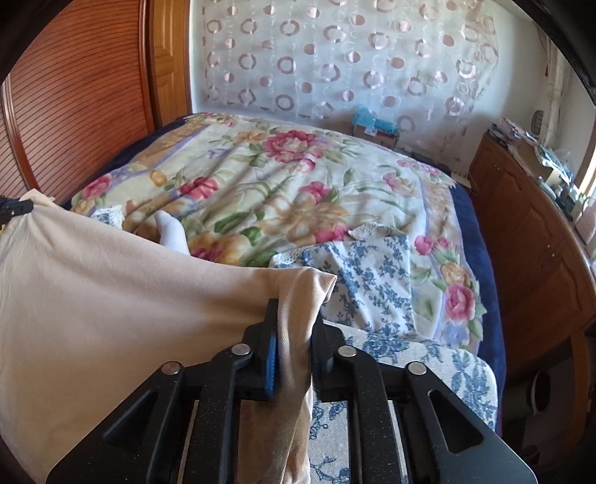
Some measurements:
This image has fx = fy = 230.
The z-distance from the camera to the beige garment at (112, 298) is twelve centimetres.
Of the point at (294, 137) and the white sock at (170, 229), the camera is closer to the white sock at (170, 229).
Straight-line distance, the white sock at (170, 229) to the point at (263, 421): fifty-one centimetres.
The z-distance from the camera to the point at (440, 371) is eleven centimetres.
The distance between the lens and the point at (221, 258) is forty-eight centimetres.
